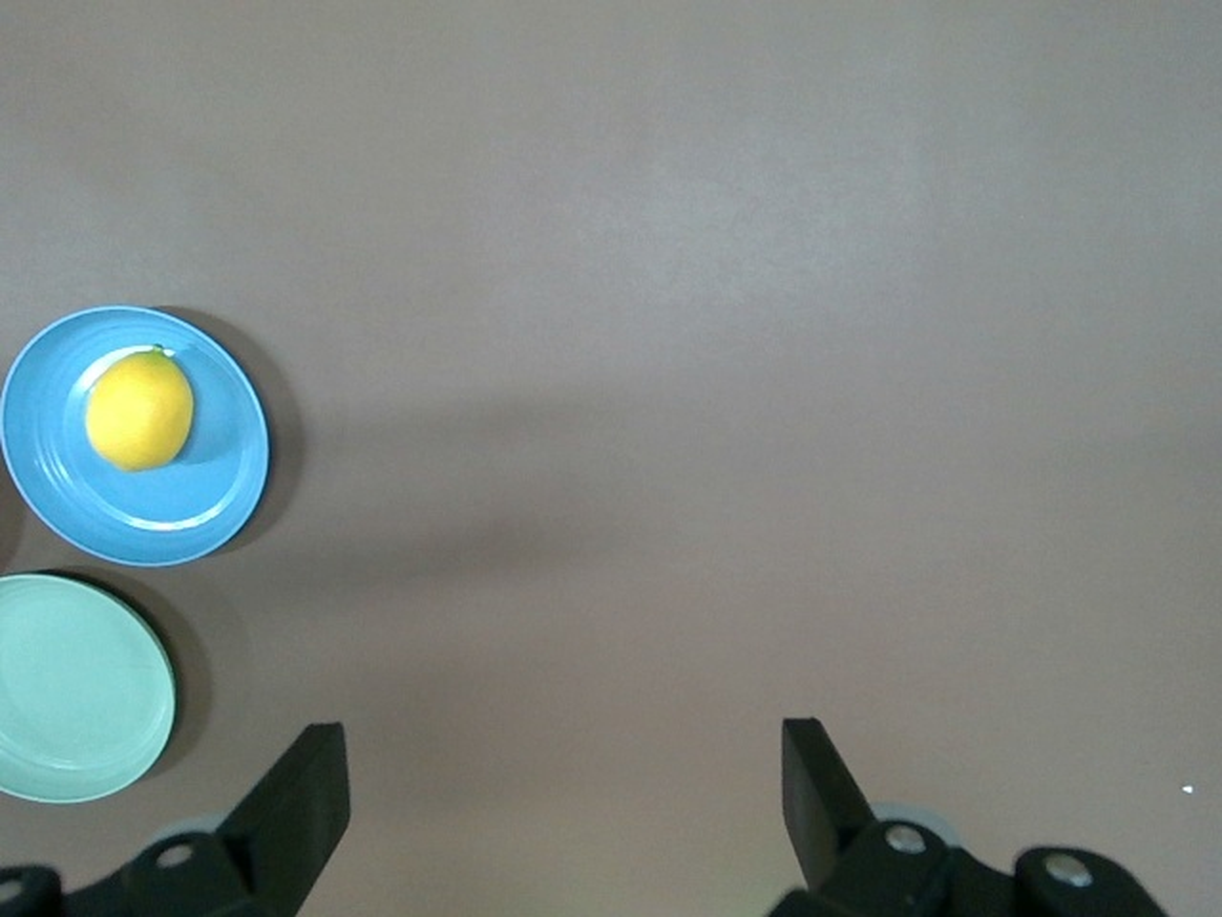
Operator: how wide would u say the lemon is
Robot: About 77 mm.
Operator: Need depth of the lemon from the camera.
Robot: About 508 mm.
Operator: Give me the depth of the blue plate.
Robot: About 575 mm.
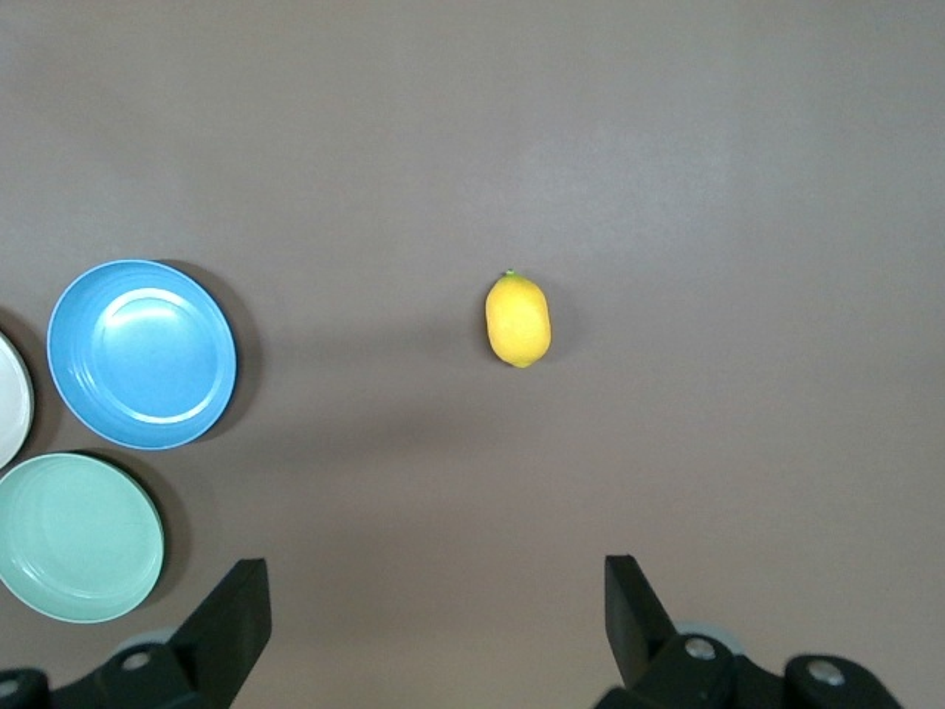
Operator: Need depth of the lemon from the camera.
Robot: About 526 mm.
